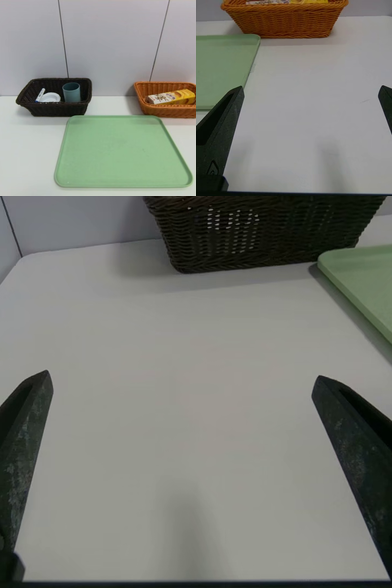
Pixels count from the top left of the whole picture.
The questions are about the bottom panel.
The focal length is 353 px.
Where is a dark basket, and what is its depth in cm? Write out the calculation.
Pixel: (264, 234)
Edges: (162, 234), (360, 234)
Size in the image = 360 - 162 = 198 px
Physical size ~ 24.2 cm
Depth = focal length * physical size / size in the image = 353 * 24.2 / 198 = 43.1 cm
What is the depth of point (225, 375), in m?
0.292
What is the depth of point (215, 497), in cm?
20.8
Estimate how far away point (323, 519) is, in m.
0.190
